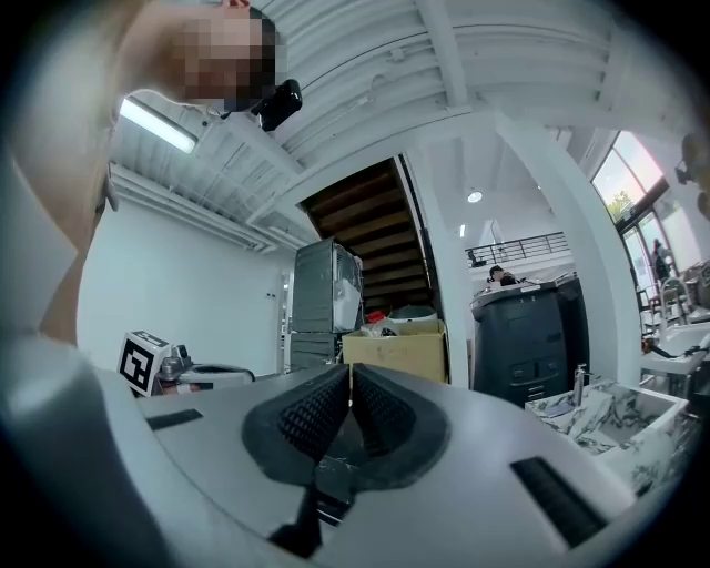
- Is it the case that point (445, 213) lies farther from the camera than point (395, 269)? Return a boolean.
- true
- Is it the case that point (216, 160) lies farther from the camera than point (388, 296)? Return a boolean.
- false
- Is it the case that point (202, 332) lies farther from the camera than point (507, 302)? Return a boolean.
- true
